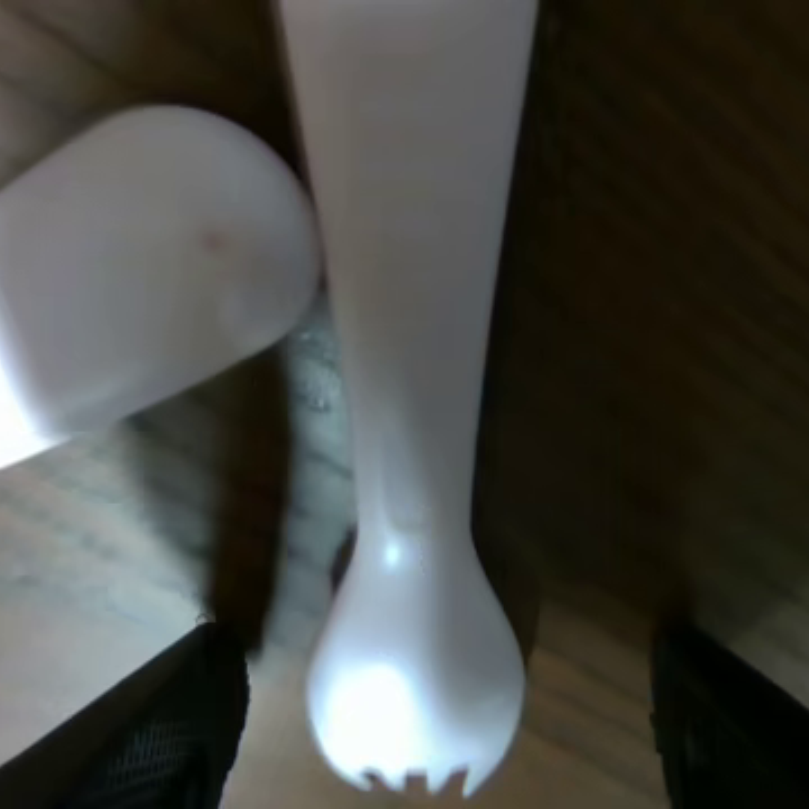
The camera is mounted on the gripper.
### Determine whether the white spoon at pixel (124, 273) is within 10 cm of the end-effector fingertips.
yes

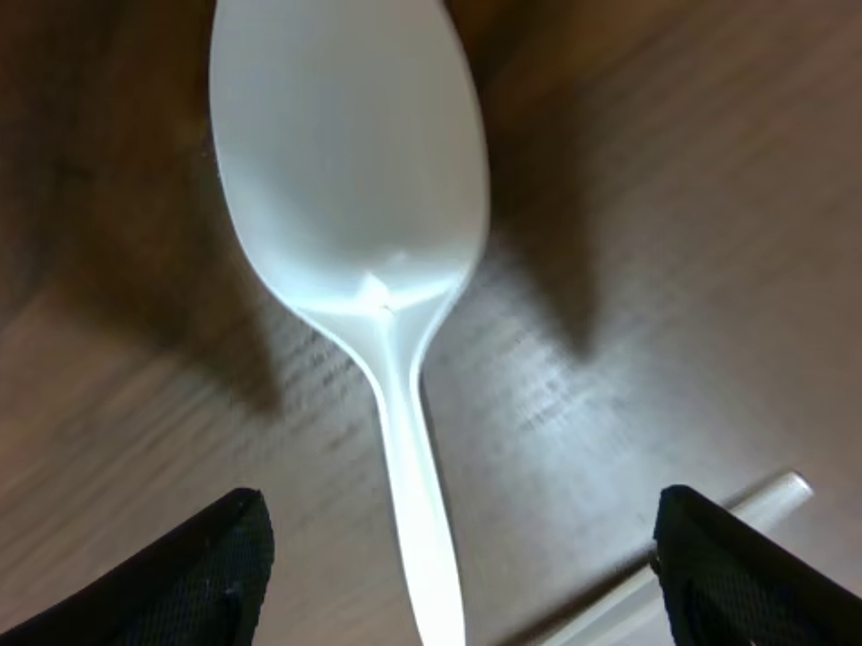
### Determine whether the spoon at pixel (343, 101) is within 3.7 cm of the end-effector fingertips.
no

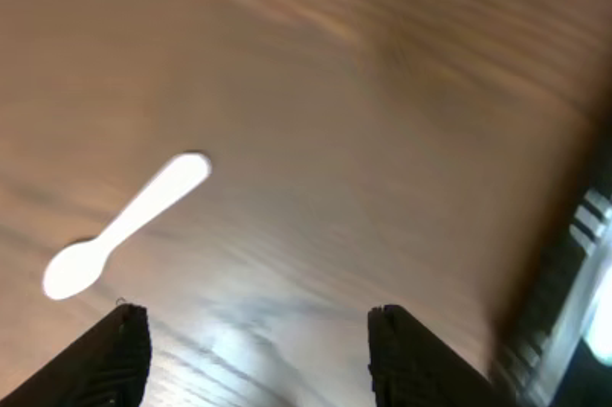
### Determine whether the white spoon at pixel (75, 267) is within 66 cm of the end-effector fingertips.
yes

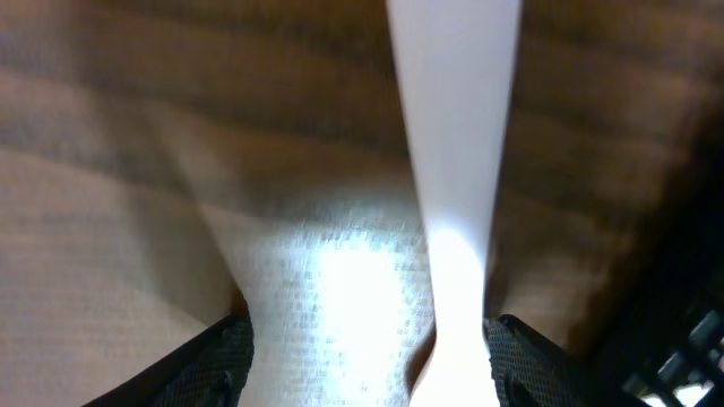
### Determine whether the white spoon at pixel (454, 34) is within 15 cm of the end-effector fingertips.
yes

